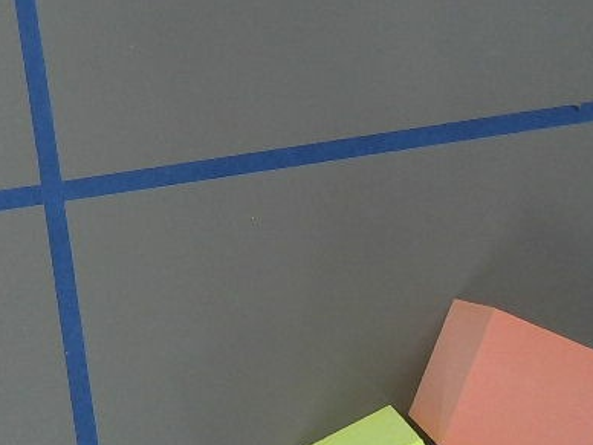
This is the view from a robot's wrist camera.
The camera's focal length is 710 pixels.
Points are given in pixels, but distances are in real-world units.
Q: Compute the norm of the vector from the spot at pixel (66,248) to the spot at pixel (246,308). Round it.
A: As the crow flies, the spot at pixel (66,248) to the spot at pixel (246,308) is 0.09 m.
Q: Compute the norm of the vector from the spot at pixel (103,277) to the spot at pixel (207,224). Round it.
A: As the crow flies, the spot at pixel (103,277) to the spot at pixel (207,224) is 0.06 m.
Q: Compute the norm of the vector from the spot at pixel (216,435) to the spot at pixel (0,375). Round it.
A: As the crow flies, the spot at pixel (216,435) to the spot at pixel (0,375) is 0.11 m.
Q: Is the spot at pixel (207,224) less than 0.2 m away from where the picture was taken? Write 1 for yes and 0 for no.
A: 0
Q: Find the depth of the spot at pixel (103,277). Round it.
A: From the viewpoint of this photo, the spot at pixel (103,277) is 0.35 m away.
Q: i need the depth for the spot at pixel (0,375)
Round it.
A: The distance from the camera to the spot at pixel (0,375) is 0.34 m.
Q: Depth to the spot at pixel (589,26), please. Round it.
A: Seen from the camera, the spot at pixel (589,26) lies at a depth of 0.37 m.
Q: From where this photo was taken, how far away is the spot at pixel (246,308)? Round it.
A: Relative to the camera, the spot at pixel (246,308) sits at a depth of 0.35 m.
